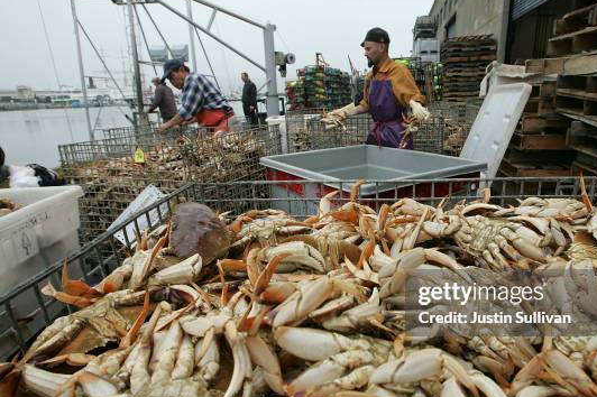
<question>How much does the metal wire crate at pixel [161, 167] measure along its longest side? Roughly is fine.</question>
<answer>144 cm</answer>
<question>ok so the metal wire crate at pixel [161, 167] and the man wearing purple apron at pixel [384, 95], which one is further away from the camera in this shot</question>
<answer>the man wearing purple apron</answer>
